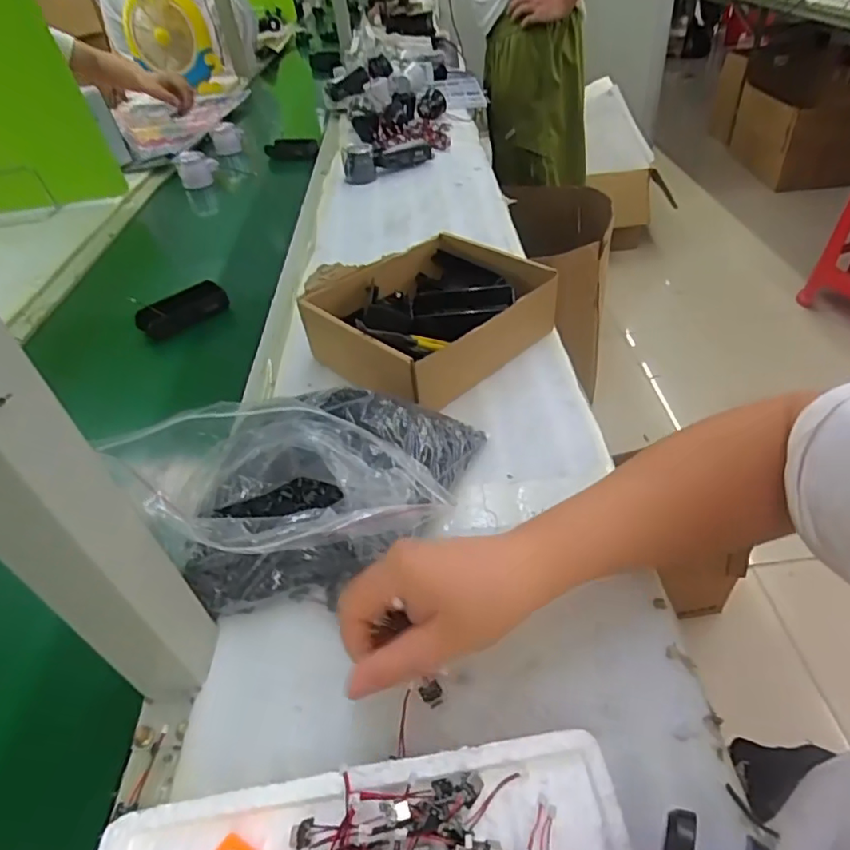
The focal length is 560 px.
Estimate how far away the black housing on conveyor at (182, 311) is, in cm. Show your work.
Opposite edges: (139, 330), (225, 291)
Actual size ≈ 11.8 cm
Size in pixels = √((225 − 139)² + (330 − 291)²) = 94 px
Depth = focal length × actual size ÷ size in pixels = 560 × 11.8 ÷ 94 = 70.3 cm
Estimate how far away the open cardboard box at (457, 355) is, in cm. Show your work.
Opposite edges: (311, 352), (557, 281)
Actual size ≈ 26.7 cm
Size in pixels = √((557 − 311)² + (352 − 281)²) = 256 px
Depth = focal length × actual size ÷ size in pixels = 560 × 26.7 ÷ 256 = 58.4 cm
